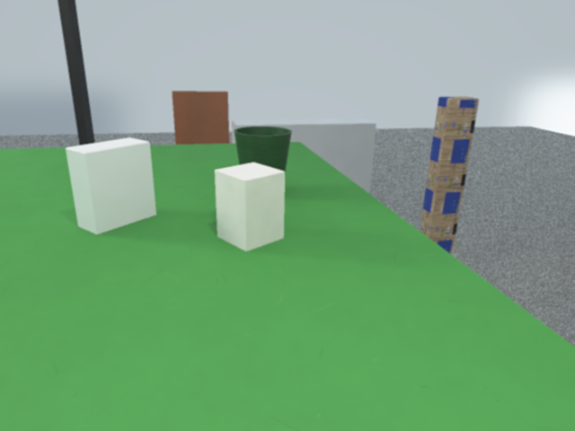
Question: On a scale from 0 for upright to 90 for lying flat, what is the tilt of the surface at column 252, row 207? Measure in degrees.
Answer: 0

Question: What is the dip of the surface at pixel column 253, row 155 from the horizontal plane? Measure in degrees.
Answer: 82

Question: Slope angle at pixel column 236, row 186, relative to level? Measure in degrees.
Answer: 90

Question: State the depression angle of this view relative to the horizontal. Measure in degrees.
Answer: 21

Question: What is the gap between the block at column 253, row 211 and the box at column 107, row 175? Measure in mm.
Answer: 103

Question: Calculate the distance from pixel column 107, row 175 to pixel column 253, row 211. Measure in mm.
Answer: 166

